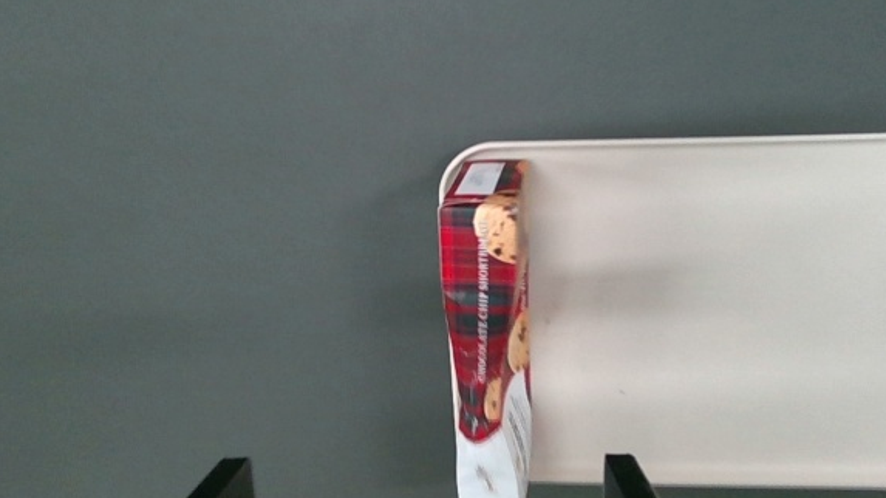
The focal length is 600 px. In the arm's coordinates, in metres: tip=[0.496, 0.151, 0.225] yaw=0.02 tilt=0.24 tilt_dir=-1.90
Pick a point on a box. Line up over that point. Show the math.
Box: pixel (487, 351)
Where the gripper would land: (463, 275)
Offset right in the image ≈ 0.012 m
Offset up in the image ≈ -0.039 m
Image right, in the arm's axes = (cos(yaw), sin(yaw)) = (cos(0.02), sin(0.02)) = (1.000, 0.020)
Image up, in the arm's axes = (-sin(yaw), cos(yaw)) = (-0.020, 1.000)
Move = offset right × image right + offset up × image up = 0.012 × (1.000, 0.020) + (-0.039) × (-0.020, 1.000) = (0.013, -0.039) m
Target = tip + move = (0.496, 0.151) + (0.013, -0.039) = (0.509, 0.112) m
Distance to move = √(0.013² + (-0.039)²) = 0.041 m
Lined up before the move (within 0.02 m)? 0.041 ≥ 0.02, so no
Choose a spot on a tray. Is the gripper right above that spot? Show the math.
Tray: pixel (742, 305)
Where the gripper would land: (463, 275)
Offset right in the image ≈ 0.167 m
Offset up in the image ≈ -0.054 m
Image right, in the arm's axes = (cos(yaw), sin(yaw)) = (cos(0.02), sin(0.02)) = (1.000, 0.020)
Image up, in the arm's axes = (-sin(yaw), cos(yaw)) = (-0.020, 1.000)
Move = offset right × image right + offset up × image up = 0.167 × (1.000, 0.020) + (-0.054) × (-0.020, 1.000) = (0.168, -0.051) m
Target = tip + move = (0.496, 0.151) + (0.168, -0.051) = (0.664, 0.100) m
Distance to move = √(0.168² + (-0.051)²) = 0.176 m
Lined up (within 0.02 m)? 0.176 ≥ 0.02, so no
